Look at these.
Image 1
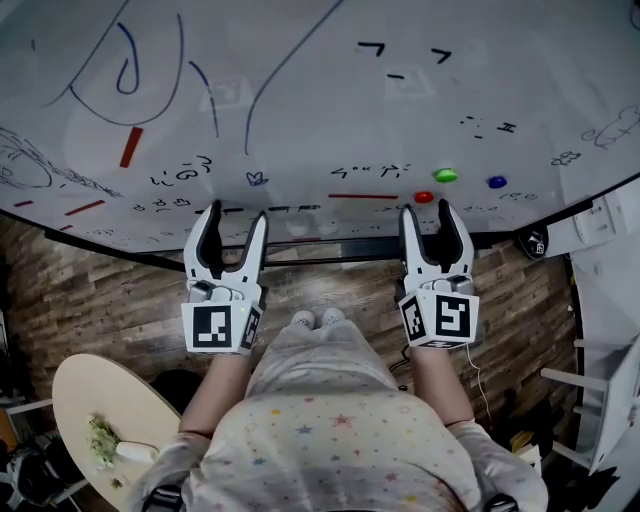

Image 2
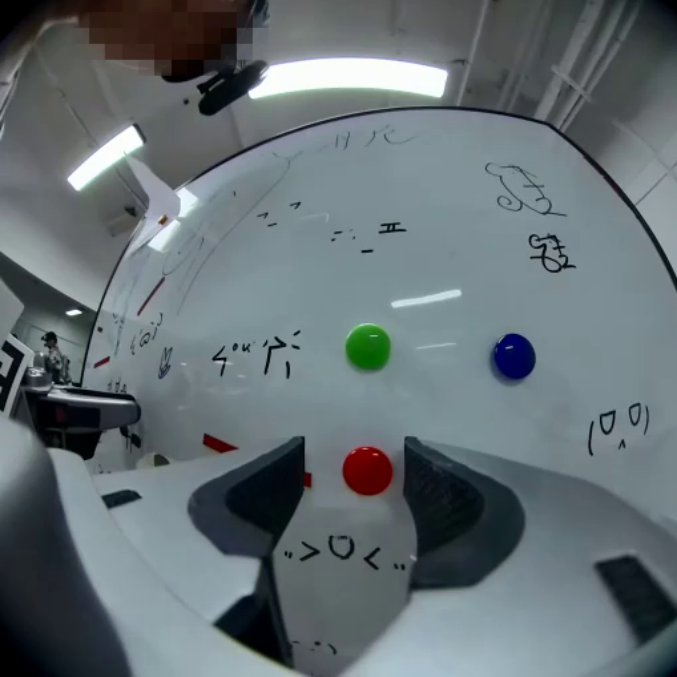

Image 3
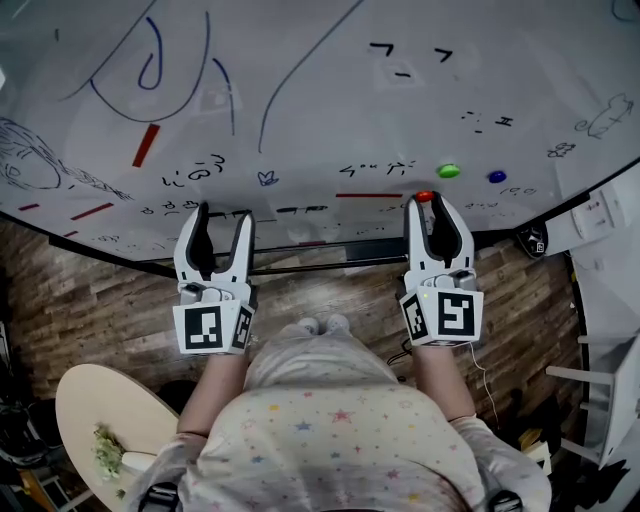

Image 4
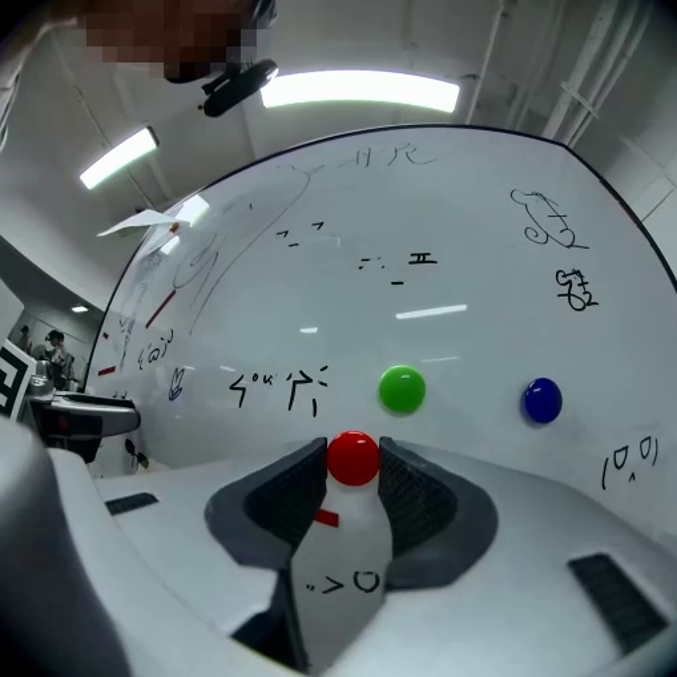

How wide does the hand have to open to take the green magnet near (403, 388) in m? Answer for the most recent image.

0.03

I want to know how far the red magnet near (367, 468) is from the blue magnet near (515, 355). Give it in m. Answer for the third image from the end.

0.12

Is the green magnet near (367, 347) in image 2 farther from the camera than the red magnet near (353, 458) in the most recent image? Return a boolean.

true

